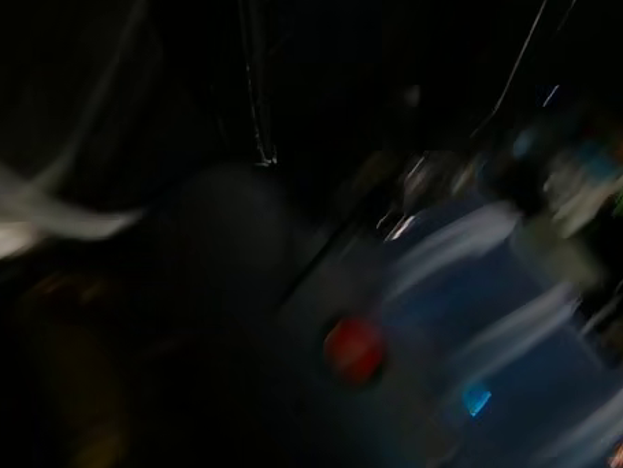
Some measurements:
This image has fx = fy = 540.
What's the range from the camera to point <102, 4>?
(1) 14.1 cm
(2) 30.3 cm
(2) 30.3 cm
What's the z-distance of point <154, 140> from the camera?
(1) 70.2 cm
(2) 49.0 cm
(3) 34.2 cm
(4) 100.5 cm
(3) 34.2 cm
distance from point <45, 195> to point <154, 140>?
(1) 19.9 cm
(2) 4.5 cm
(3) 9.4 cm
(3) 9.4 cm
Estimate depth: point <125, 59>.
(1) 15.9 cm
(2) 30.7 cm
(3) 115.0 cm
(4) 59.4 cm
(2) 30.7 cm
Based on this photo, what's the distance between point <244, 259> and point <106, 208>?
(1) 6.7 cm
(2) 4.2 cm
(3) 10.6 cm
(3) 10.6 cm
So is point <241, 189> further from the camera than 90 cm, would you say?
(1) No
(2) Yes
(1) No
